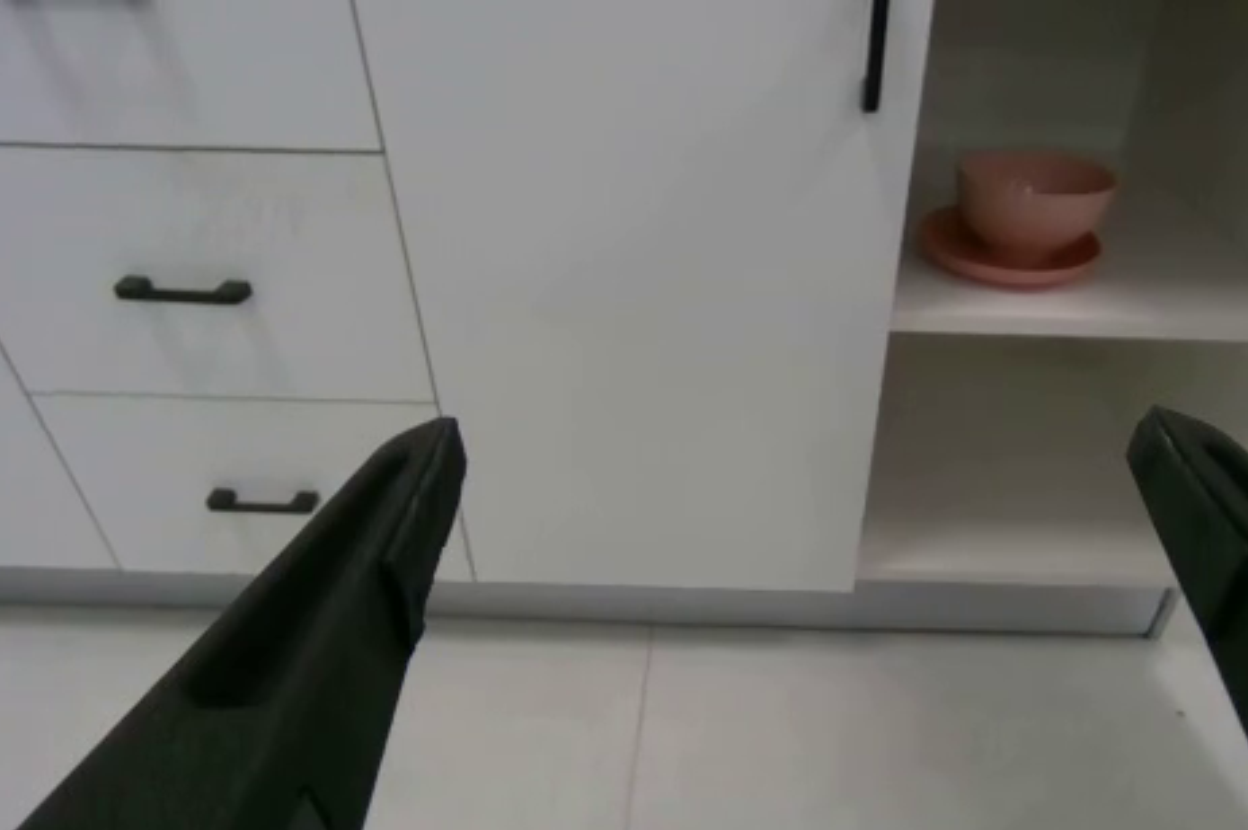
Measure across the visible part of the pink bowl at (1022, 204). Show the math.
True size ≈ 12.7 cm
Edge pixels: (960, 204), (1106, 204)
Size in pixels = 1106 - 960 = 146 px
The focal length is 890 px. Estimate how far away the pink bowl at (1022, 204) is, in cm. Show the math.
Depth = focal length · true size / size in pixels = 890 · 12.7 / 146 = 77.4 cm
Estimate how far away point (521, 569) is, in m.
0.89
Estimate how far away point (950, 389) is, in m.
1.14
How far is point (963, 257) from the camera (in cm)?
81.5
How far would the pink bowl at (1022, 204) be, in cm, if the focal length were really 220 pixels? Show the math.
Depth = focal length · true size / size in pixels = 220 · 12.7 / 146 = 19.1 cm
